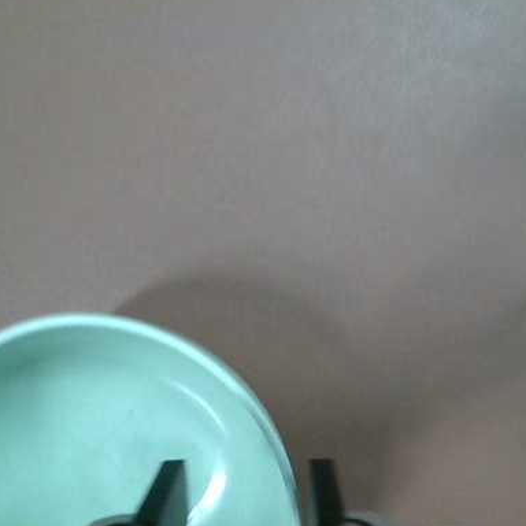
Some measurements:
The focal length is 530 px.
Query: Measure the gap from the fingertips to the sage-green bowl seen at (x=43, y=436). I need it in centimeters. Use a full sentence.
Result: The sage-green bowl seen at (x=43, y=436) is located 8.4cm from the end effector's fingertips.
